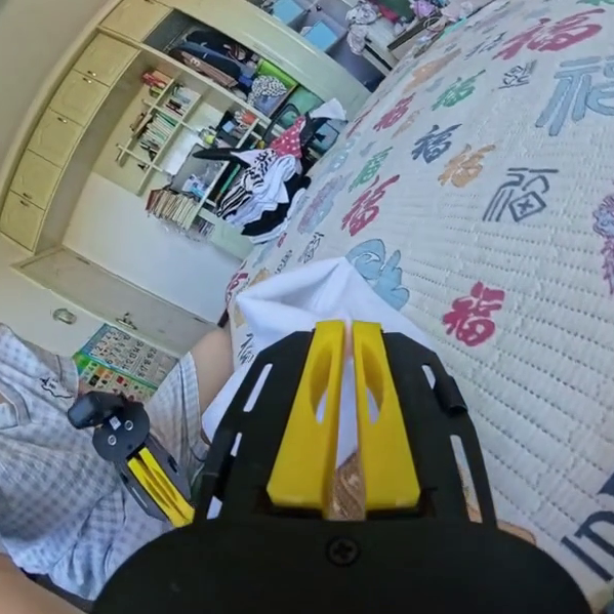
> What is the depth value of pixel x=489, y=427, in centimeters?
12
